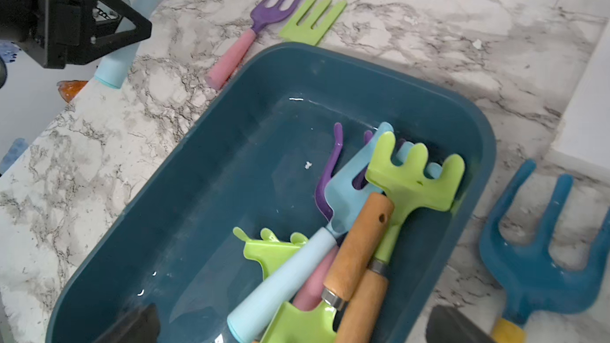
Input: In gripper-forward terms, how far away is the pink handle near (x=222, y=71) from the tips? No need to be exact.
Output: 36 cm
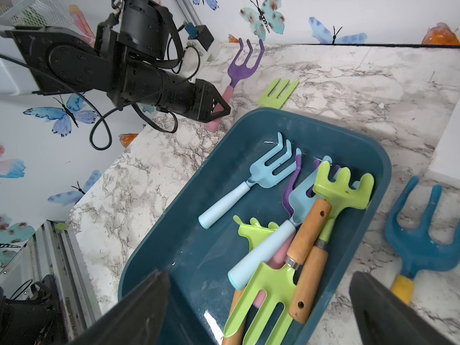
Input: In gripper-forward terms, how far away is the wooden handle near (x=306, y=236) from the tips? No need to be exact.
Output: 12 cm
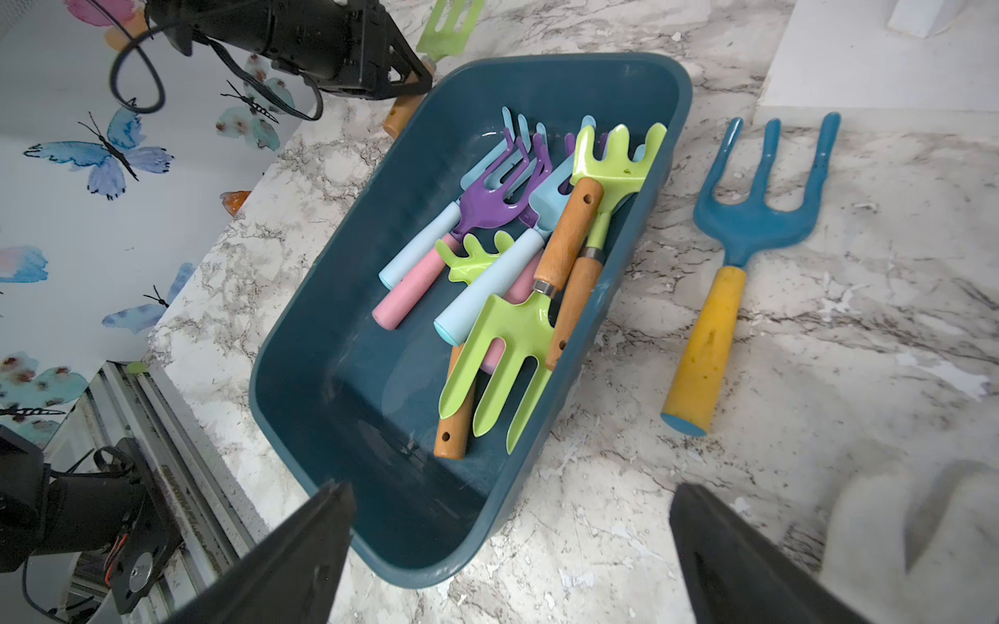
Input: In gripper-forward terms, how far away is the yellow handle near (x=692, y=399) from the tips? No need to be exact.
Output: 9 cm
